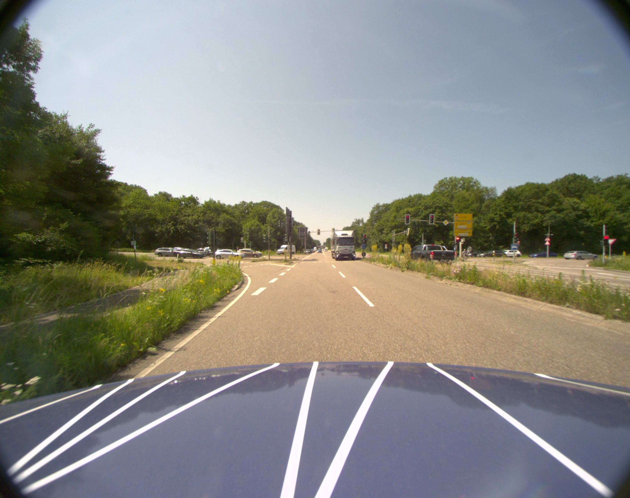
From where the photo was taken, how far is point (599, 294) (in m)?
4.39

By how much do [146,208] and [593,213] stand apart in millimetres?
110319

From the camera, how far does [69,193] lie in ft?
48.8

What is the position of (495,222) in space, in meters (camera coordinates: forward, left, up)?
(56.57, -45.96, 7.41)

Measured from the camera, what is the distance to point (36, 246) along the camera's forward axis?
10.8 meters

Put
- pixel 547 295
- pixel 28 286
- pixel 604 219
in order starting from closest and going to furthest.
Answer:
1. pixel 547 295
2. pixel 28 286
3. pixel 604 219

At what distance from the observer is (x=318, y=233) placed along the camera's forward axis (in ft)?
178

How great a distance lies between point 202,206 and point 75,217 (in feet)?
181

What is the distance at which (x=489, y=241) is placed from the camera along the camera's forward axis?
192 ft

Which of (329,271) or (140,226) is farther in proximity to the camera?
(140,226)

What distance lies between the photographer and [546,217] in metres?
52.7

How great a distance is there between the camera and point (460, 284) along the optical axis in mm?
8146

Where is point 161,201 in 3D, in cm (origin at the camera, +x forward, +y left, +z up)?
(5738, 4029, 1289)

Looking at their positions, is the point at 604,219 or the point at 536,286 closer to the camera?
the point at 536,286

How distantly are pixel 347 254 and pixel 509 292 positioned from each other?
69.5 ft

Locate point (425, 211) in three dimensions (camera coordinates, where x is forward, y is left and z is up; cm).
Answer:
(5975, -2963, 1072)

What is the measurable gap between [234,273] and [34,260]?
9.84 meters

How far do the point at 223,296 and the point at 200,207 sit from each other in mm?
62037

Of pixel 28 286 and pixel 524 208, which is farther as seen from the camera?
pixel 524 208

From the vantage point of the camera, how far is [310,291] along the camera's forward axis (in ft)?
28.3

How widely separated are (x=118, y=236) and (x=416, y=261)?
76.9ft

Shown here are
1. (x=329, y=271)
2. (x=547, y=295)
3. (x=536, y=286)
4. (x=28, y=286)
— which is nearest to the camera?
(x=547, y=295)

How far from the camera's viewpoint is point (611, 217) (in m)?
52.6
